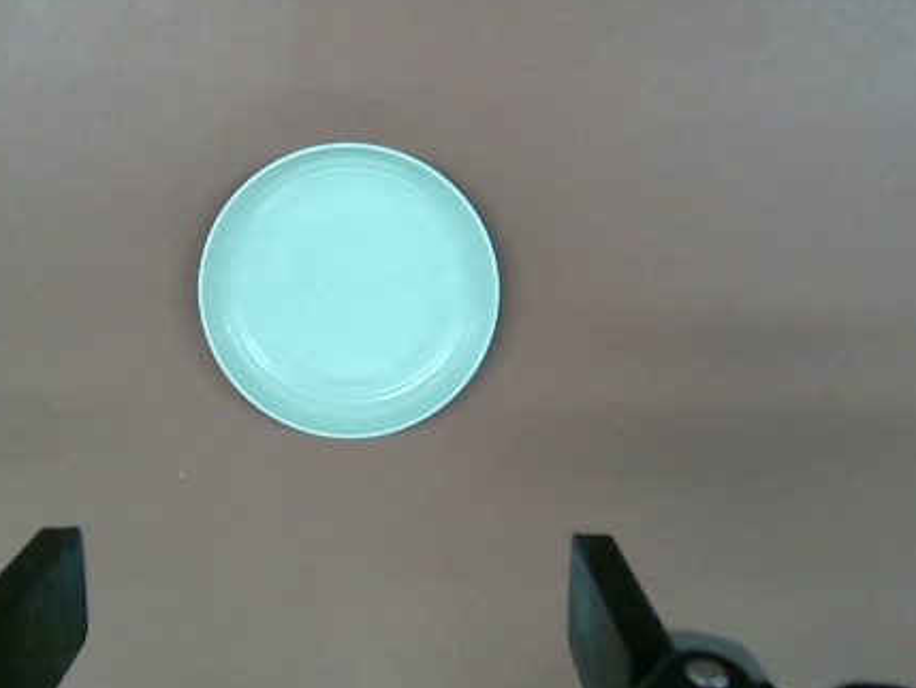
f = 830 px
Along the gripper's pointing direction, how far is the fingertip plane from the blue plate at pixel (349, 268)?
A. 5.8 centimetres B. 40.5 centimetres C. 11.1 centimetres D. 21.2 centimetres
B.
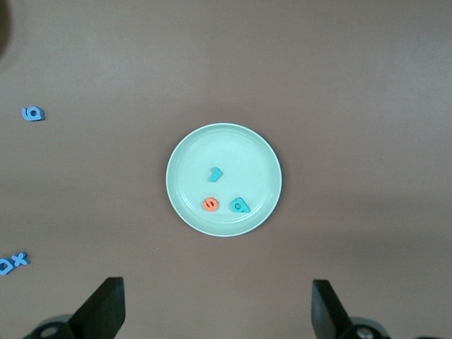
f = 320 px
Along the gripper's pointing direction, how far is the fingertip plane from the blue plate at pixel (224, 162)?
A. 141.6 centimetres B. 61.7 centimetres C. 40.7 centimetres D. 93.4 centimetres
C.
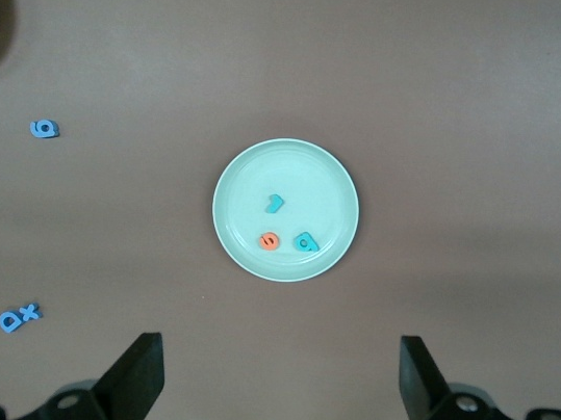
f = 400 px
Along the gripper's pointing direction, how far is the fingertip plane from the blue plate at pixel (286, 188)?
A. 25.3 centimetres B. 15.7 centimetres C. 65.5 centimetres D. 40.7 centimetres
D.
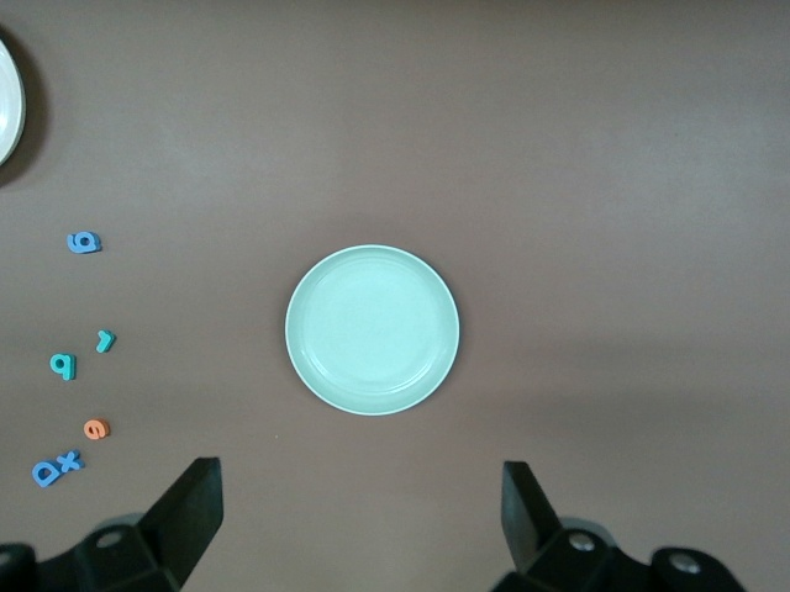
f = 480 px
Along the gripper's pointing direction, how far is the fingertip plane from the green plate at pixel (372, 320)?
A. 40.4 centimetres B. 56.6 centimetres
A.
